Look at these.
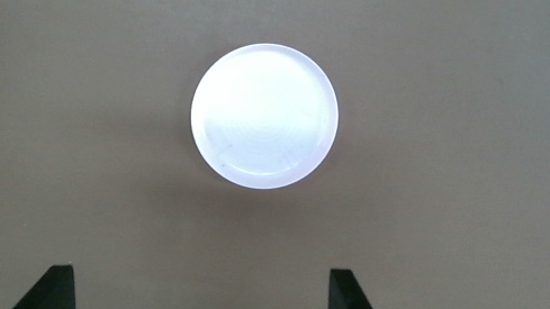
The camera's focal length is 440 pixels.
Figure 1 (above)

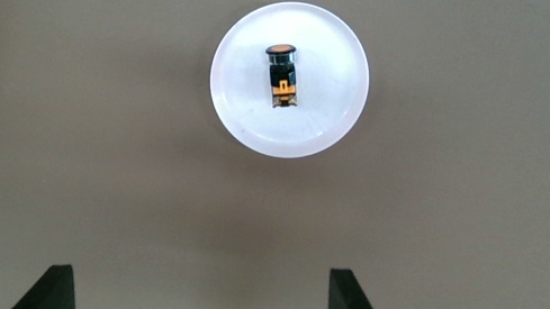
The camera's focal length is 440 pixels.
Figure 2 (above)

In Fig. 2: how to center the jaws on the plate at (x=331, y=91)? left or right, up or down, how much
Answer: Right: 129 millimetres, up: 53 millimetres.
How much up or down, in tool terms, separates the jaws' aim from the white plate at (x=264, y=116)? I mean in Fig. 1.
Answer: Up: 20 millimetres.
